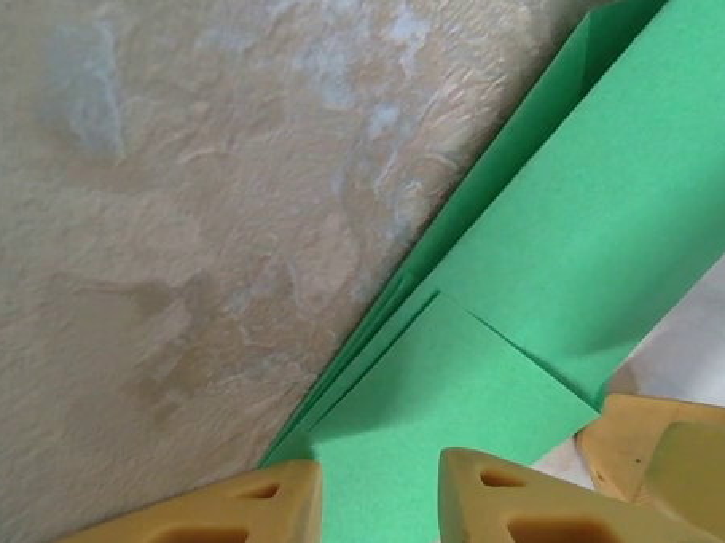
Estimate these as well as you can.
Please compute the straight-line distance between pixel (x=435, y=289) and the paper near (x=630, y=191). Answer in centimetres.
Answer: about 4.7 centimetres
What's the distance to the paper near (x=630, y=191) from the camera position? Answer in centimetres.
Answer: about 11.2 centimetres
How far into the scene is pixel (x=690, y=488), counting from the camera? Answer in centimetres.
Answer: about 11.6 centimetres
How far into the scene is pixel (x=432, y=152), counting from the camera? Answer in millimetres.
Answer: about 80 millimetres
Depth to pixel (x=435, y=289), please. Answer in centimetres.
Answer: about 9.1 centimetres
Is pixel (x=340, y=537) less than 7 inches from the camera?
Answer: yes
